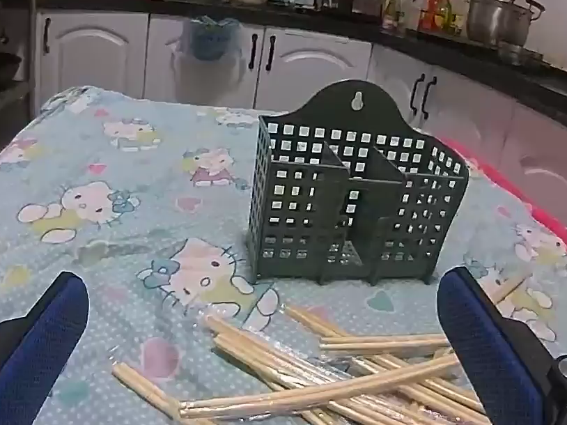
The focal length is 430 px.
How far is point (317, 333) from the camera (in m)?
0.30
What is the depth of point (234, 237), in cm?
40.7
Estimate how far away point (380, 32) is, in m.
1.46
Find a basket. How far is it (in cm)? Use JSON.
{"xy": [355, 194], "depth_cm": 34.0}
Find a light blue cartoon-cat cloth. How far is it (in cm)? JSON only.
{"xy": [131, 194], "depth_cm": 45.7}
